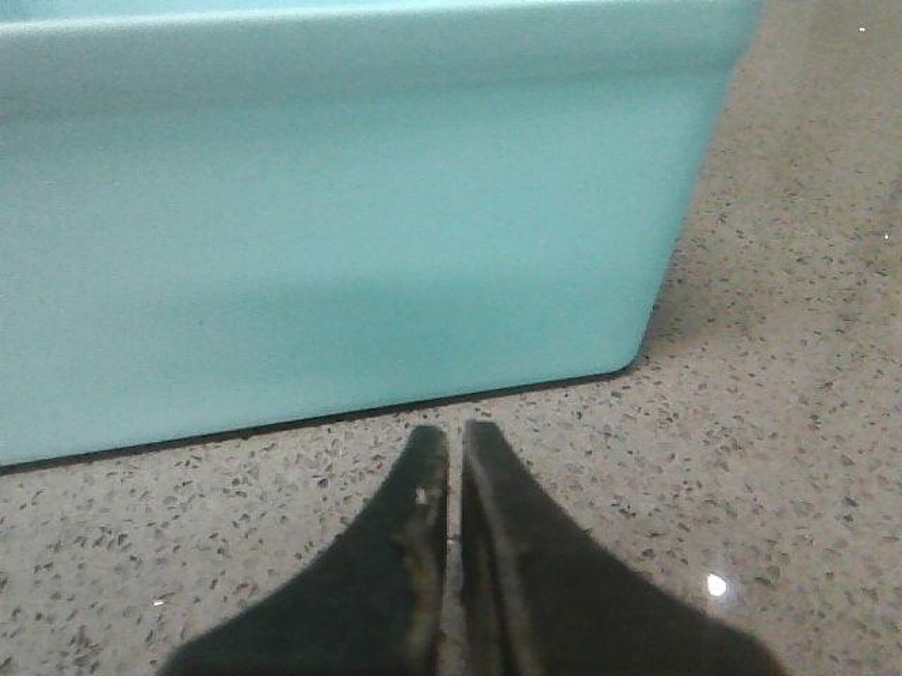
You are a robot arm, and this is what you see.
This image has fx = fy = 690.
Operator: Does the blue box at (x=340, y=227) sit on the left-hand side of the gripper in this picture?
Robot: Yes.
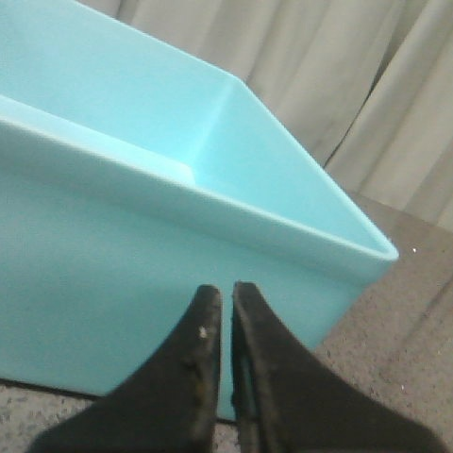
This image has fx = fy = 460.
Operator: Does the blue box at (x=207, y=178) sit on the left-hand side of the gripper in this picture?
Robot: Yes.
